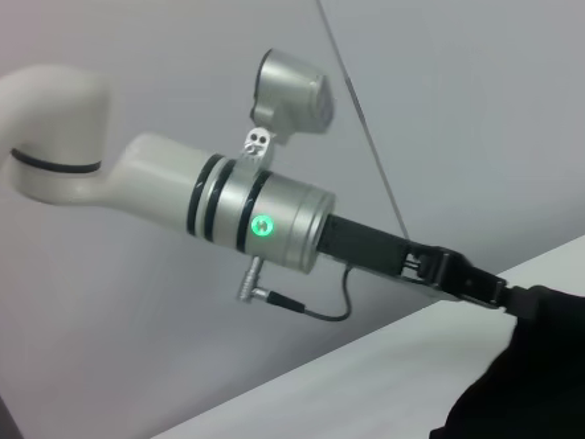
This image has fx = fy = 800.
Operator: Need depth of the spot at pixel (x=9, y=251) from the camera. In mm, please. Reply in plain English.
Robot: The estimated depth of the spot at pixel (x=9, y=251) from the camera is 727 millimeters.
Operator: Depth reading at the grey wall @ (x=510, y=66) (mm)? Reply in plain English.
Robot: Looking through the camera, the grey wall @ (x=510, y=66) is about 783 millimeters away.
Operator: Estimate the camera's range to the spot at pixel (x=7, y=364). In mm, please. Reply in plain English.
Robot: The photo places the spot at pixel (x=7, y=364) at a depth of 744 millimeters.
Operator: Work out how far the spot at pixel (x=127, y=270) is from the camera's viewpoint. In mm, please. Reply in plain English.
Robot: From where the picture was taken, the spot at pixel (x=127, y=270) is about 747 millimeters away.
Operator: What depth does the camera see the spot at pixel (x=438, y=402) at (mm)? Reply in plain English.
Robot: Measured from the camera, the spot at pixel (x=438, y=402) is 578 millimeters away.
